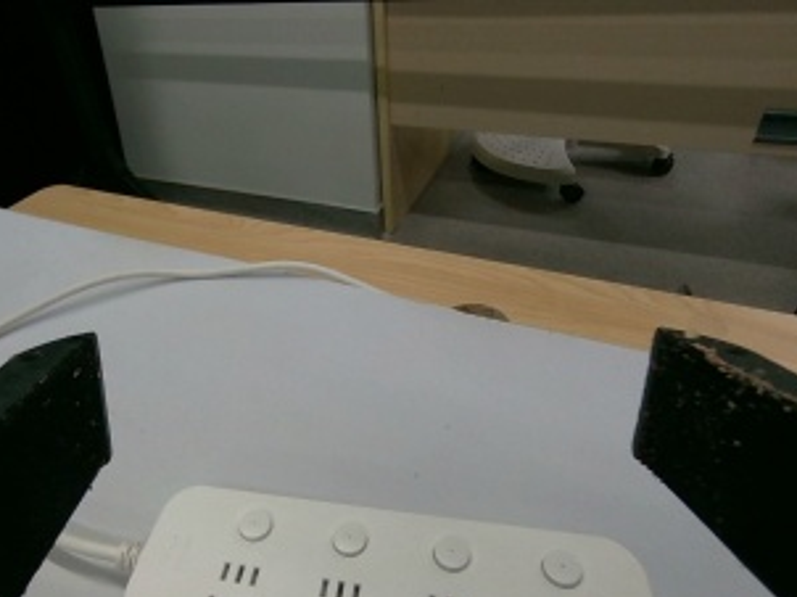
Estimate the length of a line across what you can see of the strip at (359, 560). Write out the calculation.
Real span ≈ 20.3 cm
Opposite edges: (141, 560), (637, 560)
Apparent span = 637 - 141 = 496 px
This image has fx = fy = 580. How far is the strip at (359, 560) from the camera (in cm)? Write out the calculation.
Distance from the camera = focal length · real span / apparent span = 580 · 20.3 / 496 = 23.7 cm
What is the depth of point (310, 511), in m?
0.26
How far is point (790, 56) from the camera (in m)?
1.10
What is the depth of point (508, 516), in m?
0.28
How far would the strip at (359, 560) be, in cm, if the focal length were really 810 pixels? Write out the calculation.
Distance from the camera = focal length · real span / apparent span = 810 · 20.3 / 496 = 33.2 cm
